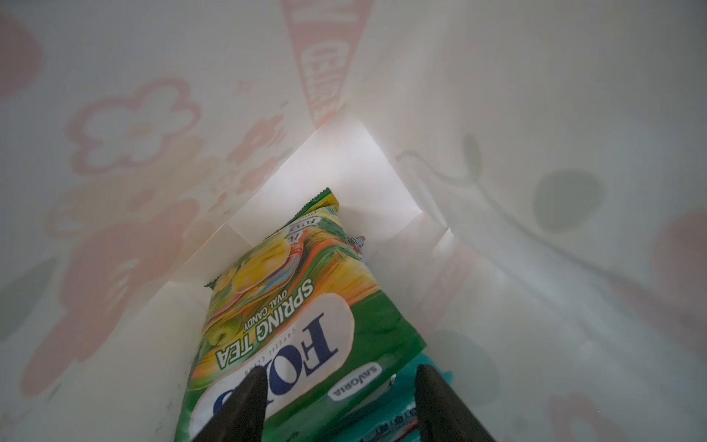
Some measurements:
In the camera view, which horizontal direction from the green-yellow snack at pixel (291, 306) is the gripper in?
Right.
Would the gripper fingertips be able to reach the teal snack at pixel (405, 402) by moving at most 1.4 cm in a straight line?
No.
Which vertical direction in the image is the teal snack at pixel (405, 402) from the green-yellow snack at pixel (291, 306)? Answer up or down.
Down.
